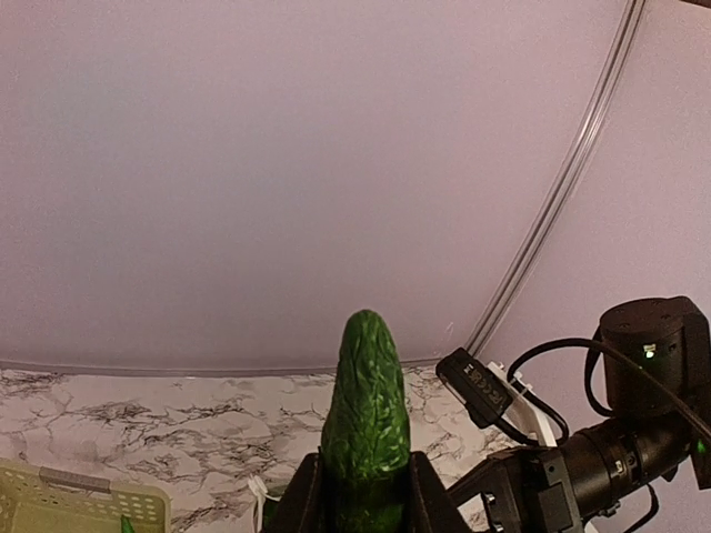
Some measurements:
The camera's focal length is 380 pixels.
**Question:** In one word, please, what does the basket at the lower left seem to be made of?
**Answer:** Plastic

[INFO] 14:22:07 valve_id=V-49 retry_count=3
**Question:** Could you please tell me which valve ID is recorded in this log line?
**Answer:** V-49

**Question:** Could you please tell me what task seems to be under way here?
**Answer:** Picking up and moving a vegetable.

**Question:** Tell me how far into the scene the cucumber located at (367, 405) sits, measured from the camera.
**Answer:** Relative to the camera, the cucumber located at (367, 405) sits at a depth of 81 millimetres.

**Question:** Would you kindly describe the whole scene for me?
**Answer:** A gripper at the bottom of the view is holding a long, dark green vegetable upright above a white surface with dark marbled veins. A black robot arm with cables and a small camera-like device reaches in from the right, and part of a pale yellow-green basket is visible at the lower left. Plain, pale panels form the background.

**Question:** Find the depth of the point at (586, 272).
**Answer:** The point at (586, 272) appears at a camera distance of 645 millimetres.

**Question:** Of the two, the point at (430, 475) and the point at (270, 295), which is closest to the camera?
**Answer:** Comparing the point at (430, 475) and the point at (270, 295), the smaller distance from the camera belongs to the point at (430, 475).

